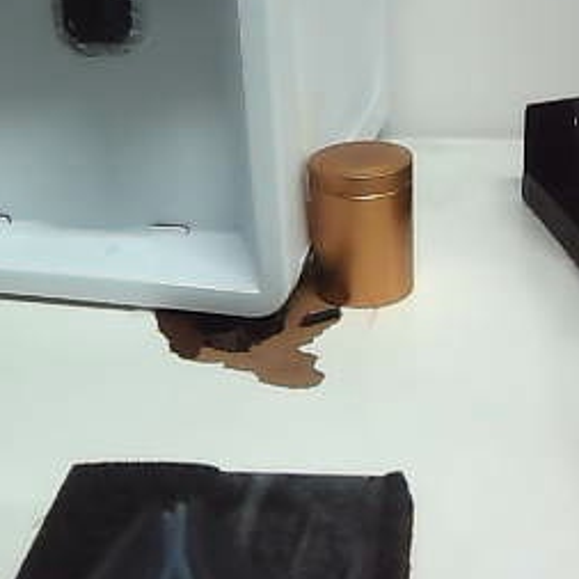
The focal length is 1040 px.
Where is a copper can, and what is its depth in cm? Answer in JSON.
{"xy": [358, 177], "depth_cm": 44.9}
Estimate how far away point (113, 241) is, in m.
0.510
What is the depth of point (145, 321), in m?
0.481
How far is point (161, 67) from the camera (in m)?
0.470
